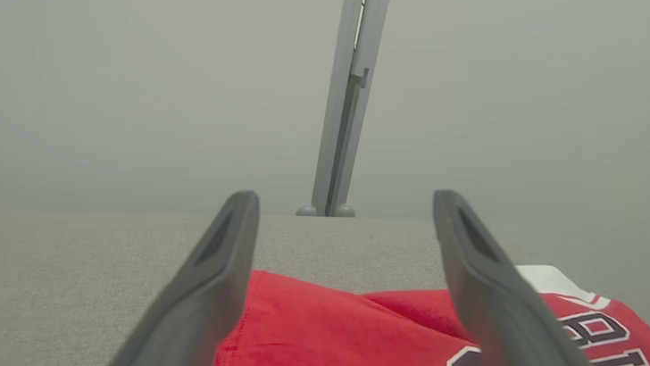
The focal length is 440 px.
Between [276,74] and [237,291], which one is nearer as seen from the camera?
[237,291]

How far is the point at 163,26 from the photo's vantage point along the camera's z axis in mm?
640

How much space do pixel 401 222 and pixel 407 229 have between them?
0.017m

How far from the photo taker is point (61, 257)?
0.363 metres

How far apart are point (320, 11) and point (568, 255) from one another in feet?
1.614

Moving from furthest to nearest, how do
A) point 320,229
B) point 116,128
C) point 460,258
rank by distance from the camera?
point 116,128
point 320,229
point 460,258

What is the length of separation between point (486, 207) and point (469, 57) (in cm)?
32.1

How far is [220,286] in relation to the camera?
80 millimetres

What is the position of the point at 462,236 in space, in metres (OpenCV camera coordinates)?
(0.028, 0.011, 0.088)

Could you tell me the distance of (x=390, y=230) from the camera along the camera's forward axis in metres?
0.495

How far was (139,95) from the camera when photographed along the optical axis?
26.48 inches

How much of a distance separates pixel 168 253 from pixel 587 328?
0.330m

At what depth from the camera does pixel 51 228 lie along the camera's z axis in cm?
40.6

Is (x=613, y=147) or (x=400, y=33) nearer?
(x=400, y=33)

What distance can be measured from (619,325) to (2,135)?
0.783 m

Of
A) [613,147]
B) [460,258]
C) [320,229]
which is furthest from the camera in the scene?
[613,147]

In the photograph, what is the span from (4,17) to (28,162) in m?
0.209

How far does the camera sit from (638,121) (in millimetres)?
885

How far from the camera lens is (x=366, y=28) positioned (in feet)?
2.306

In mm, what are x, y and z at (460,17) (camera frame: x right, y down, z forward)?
(230, -281, 721)

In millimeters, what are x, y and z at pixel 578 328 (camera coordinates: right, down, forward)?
(173, 100, 287)

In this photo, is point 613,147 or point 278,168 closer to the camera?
point 278,168

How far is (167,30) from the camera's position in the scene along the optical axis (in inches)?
25.33
